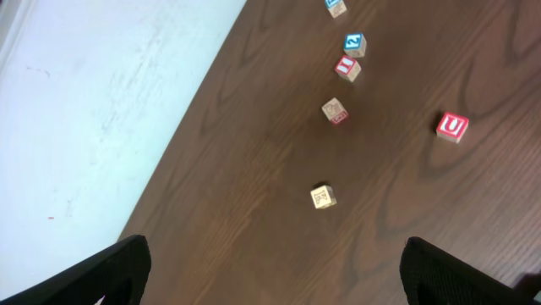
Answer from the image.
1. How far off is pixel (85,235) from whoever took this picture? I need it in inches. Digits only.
30.1
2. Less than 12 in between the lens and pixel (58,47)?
no
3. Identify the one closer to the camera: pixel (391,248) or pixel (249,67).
pixel (391,248)
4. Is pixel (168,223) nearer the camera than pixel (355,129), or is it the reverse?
pixel (355,129)
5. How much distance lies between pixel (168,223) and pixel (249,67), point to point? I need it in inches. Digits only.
17.2
